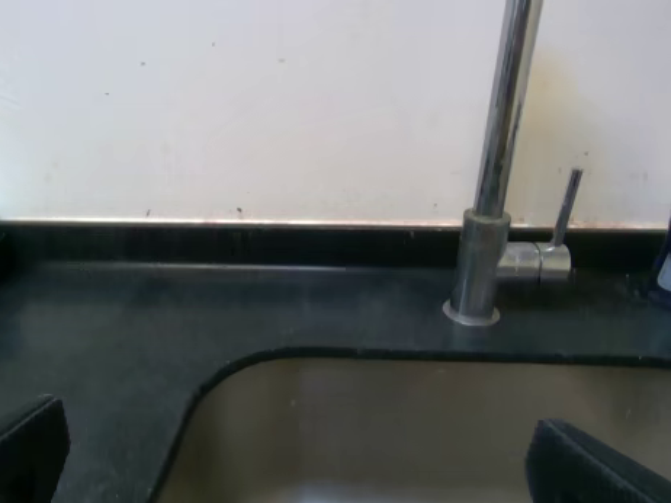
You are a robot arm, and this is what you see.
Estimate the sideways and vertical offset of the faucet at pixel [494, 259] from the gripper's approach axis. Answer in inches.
Right 6.1 in; down 4.0 in.

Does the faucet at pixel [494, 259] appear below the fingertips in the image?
No.

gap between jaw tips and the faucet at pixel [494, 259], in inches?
About 13.0 in.

